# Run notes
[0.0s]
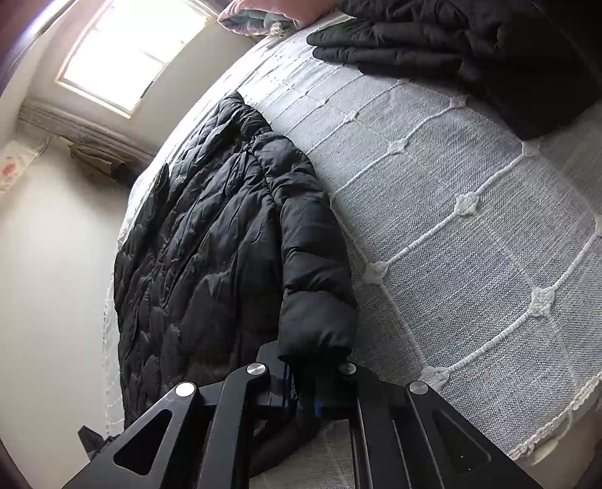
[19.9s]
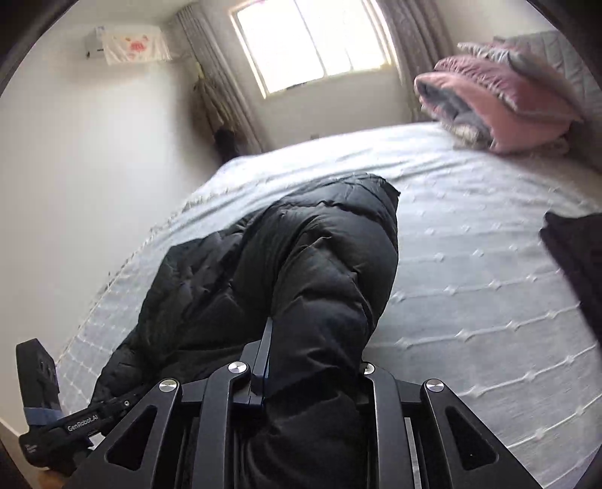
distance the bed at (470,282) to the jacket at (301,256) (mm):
244
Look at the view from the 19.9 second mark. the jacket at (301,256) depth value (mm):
110
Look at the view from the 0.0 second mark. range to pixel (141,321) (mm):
320
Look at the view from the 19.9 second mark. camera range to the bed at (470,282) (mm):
233
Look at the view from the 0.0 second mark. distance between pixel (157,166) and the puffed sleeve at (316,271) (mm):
1211
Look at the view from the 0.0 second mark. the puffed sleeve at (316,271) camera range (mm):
100
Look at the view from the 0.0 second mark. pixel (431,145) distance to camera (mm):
135
